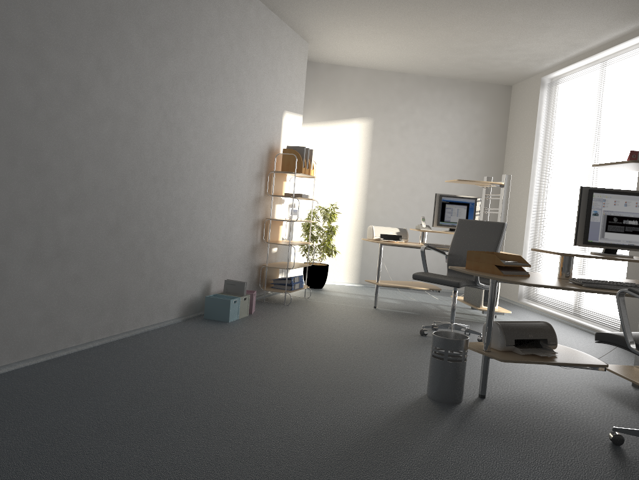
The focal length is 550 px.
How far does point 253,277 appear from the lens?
231 inches

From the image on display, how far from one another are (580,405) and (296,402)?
171 cm

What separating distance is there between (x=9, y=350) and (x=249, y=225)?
290 cm

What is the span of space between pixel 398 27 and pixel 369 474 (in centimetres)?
484

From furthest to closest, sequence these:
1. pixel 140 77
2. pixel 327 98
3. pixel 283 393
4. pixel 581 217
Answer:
pixel 327 98
pixel 140 77
pixel 581 217
pixel 283 393

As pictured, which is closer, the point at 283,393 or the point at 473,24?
the point at 283,393

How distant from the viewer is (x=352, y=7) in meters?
5.37

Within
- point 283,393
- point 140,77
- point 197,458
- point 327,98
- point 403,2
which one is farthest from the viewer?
point 327,98

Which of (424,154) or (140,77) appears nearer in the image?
(140,77)

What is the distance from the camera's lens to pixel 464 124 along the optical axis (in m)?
7.80

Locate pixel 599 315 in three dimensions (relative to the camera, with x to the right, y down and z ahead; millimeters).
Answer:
(2868, 769, 5659)

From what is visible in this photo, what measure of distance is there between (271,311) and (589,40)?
14.1ft

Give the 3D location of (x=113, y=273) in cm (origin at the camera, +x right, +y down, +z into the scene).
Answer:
(-141, 23, 380)

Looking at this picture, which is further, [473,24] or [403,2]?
[473,24]

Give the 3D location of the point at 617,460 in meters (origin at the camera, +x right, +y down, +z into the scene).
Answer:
(1.36, 1.01, 2.53)

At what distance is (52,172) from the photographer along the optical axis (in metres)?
3.21

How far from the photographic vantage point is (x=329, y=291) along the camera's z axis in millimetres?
6973

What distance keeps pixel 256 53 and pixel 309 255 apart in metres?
3.06

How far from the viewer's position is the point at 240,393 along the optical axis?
300cm

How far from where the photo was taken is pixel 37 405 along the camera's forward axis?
2593 mm

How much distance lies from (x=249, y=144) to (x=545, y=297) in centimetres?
413

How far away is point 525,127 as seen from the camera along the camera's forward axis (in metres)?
7.37

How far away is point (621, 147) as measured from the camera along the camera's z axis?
5.69 metres
